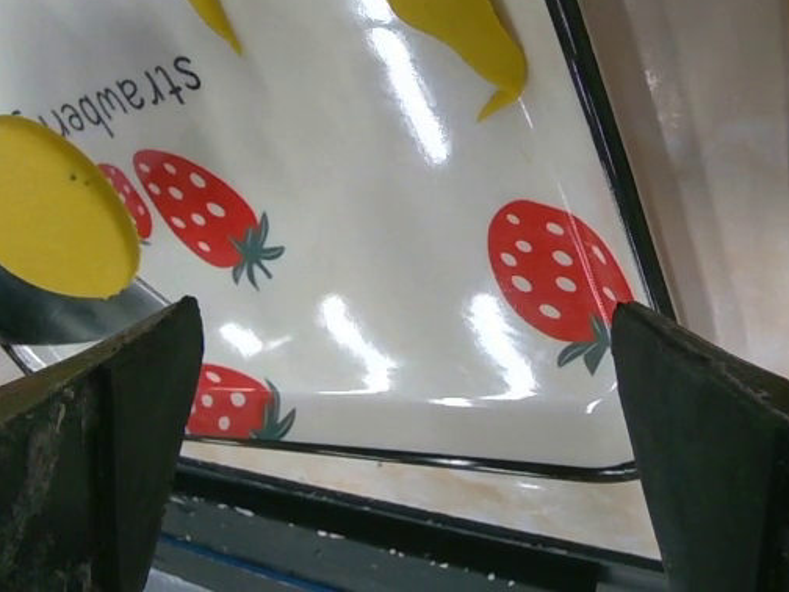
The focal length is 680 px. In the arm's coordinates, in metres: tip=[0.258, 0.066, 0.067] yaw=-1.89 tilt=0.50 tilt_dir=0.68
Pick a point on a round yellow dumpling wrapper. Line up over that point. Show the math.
Round yellow dumpling wrapper: pixel (49, 220)
Going straight down, the gripper lands at: (488, 196)
Error right in the picture: about -0.101 m
Error up in the picture: about -0.001 m
Picture right, in the arm's axes = (cos(yaw), sin(yaw)) = (cos(-1.89), sin(-1.89)) = (-0.314, -0.949)
Picture up, in the arm's axes = (-sin(yaw), cos(yaw)) = (0.949, -0.314)
Move = error right * picture right + error up * picture up = -0.101 * (-0.314, -0.949) + (-0.001) * (0.949, -0.314) = (0.031, 0.096) m
Target = tip + move = (0.258, 0.066) + (0.031, 0.096) = (0.289, 0.162) m
Length of the move = sqrt(0.031^2 + 0.096^2) = 0.101 m
Lined up before moving (within 0.02 m)? 0.101 >= 0.02, so no
